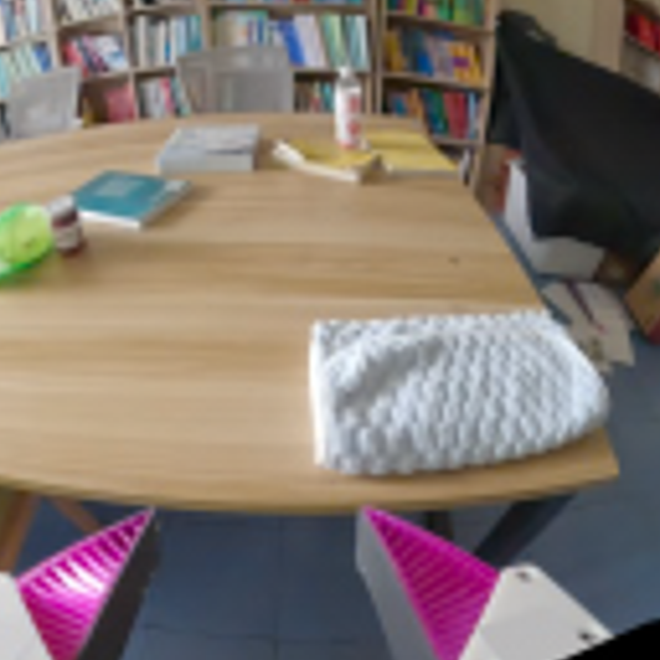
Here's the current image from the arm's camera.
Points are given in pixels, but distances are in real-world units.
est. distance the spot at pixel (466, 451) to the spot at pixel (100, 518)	104.2 cm
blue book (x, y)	(131, 203)
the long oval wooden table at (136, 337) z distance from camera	52.9 cm
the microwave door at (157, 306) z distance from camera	Not visible
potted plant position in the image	Can't see any potted plant
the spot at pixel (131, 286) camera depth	60.7 cm
